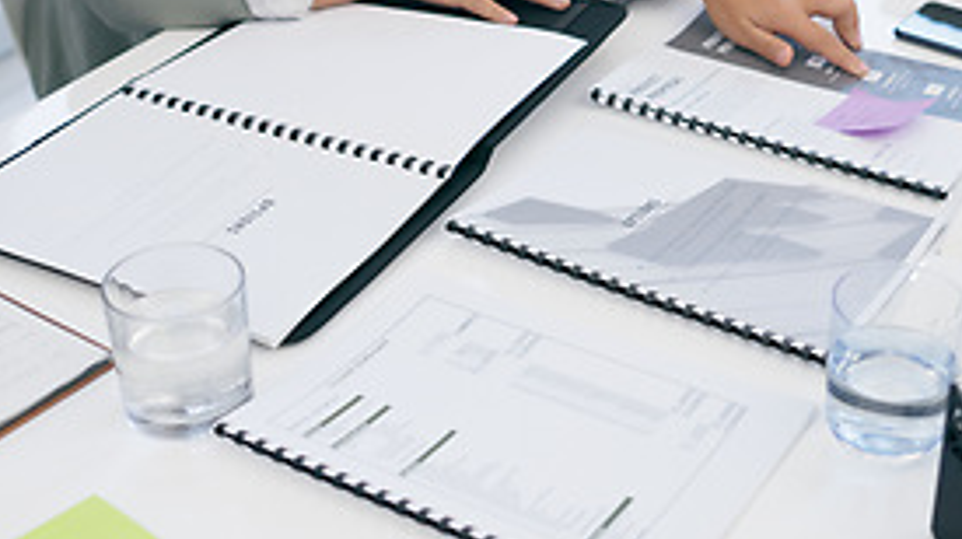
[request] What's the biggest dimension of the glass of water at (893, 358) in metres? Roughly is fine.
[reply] Approximately 0.1 metres
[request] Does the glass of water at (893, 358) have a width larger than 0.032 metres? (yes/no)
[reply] Yes
